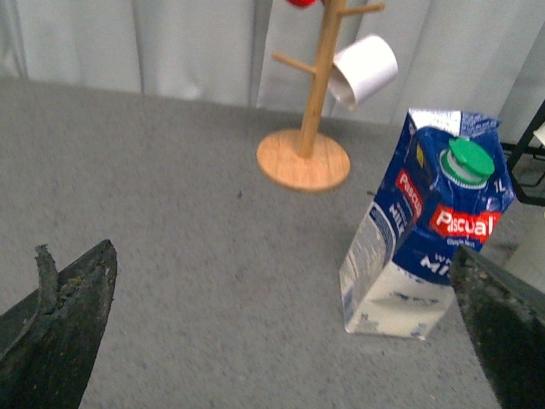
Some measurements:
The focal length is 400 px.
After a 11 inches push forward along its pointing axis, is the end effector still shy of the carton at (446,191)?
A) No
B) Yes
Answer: A
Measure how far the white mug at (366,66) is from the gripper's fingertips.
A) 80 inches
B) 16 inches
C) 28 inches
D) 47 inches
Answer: B
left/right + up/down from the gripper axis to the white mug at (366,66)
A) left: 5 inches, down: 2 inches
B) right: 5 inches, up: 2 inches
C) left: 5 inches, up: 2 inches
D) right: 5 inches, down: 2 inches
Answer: D
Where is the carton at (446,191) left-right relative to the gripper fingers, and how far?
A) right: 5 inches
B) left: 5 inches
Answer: A
